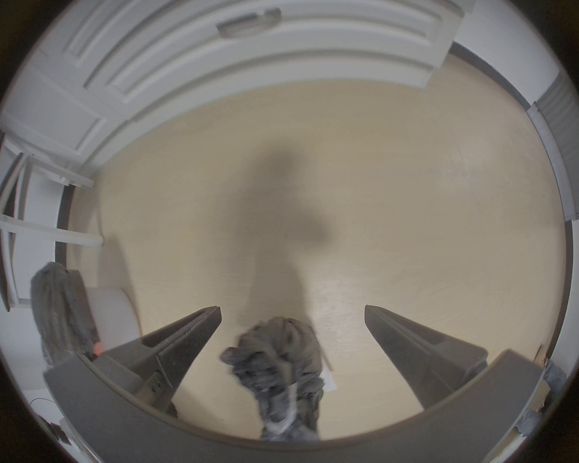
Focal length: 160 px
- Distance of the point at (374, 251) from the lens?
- Looks like 202mm.
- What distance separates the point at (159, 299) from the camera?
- Somewhere near 229mm.
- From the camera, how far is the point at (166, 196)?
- I'd estimate 260mm.
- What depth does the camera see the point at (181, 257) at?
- Depth: 234mm.
